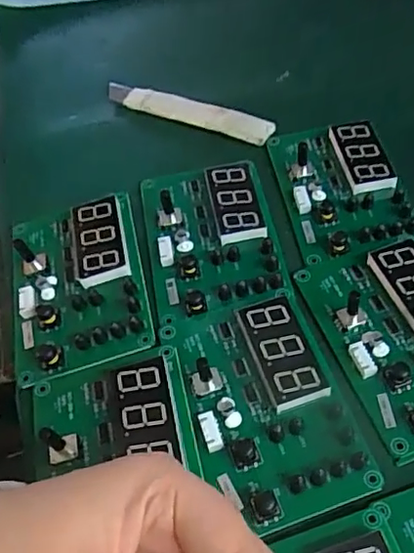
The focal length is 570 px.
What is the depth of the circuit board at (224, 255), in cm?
33.8
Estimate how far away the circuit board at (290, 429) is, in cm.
27.5
